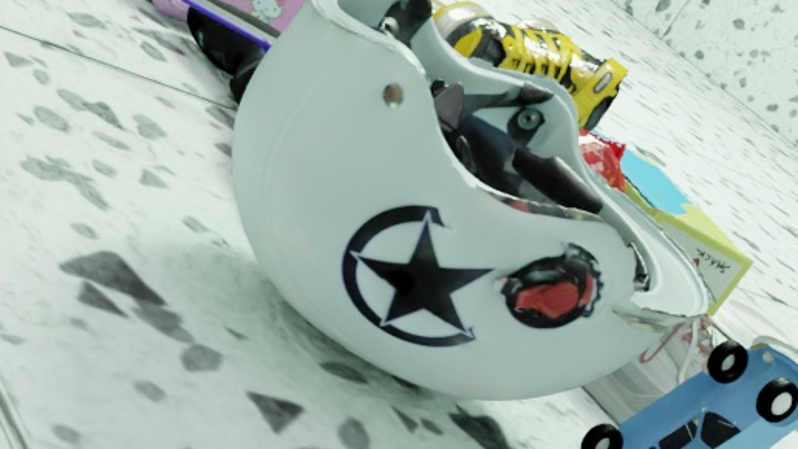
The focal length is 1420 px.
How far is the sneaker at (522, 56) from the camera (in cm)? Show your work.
Opposite edges: (444, 4), (610, 107)
True span across the line of sight ≈ 16.9 cm
Span in pixels = sqrt((610 - 444)^2 + (107 - 4)^2) = 195 px
Distance from the camera = focal length * true span / span in pixels = 1420 * 16.9 / 195 = 123.1 cm
